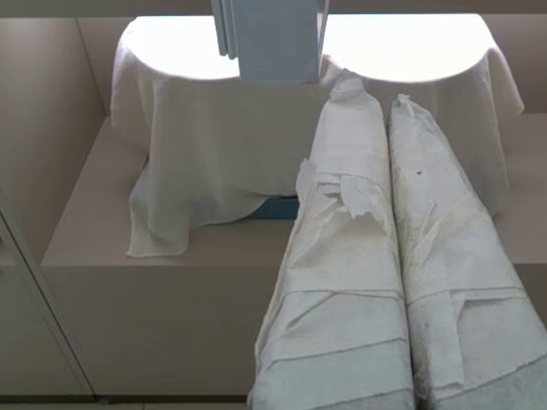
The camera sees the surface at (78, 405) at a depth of 1213 millimetres.
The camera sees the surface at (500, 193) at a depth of 884 millimetres.
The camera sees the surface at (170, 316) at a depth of 992 millimetres.
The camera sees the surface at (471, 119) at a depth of 794 millimetres.
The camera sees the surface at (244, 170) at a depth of 866 millimetres.
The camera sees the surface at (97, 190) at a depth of 1015 millimetres.
